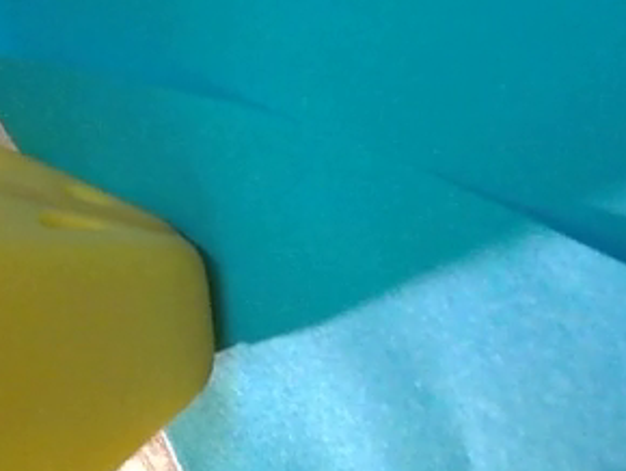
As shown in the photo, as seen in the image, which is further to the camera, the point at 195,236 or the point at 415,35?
the point at 195,236

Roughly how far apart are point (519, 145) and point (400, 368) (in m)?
0.021

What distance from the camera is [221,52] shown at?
0.247ft

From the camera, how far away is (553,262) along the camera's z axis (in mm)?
58

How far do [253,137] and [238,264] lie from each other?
1.3 cm

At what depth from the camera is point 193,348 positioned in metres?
0.081

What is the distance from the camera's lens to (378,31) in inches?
2.52

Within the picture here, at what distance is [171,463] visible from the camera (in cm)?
9.6

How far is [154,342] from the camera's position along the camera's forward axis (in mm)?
77

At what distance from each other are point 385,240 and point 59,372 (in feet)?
0.095

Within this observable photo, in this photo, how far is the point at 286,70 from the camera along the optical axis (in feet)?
0.232

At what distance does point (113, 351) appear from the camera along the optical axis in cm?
7.3

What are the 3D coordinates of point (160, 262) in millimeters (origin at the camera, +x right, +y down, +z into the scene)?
(-14, 3, 76)

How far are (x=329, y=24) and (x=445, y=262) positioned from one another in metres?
0.020

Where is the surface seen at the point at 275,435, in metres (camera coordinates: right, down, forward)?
(-0.004, 0.020, 0.082)

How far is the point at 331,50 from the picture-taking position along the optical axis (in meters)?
0.067

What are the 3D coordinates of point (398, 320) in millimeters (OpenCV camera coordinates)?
(7, 7, 68)

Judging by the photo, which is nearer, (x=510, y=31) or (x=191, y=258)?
(x=510, y=31)

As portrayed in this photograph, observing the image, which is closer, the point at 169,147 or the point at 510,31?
the point at 510,31
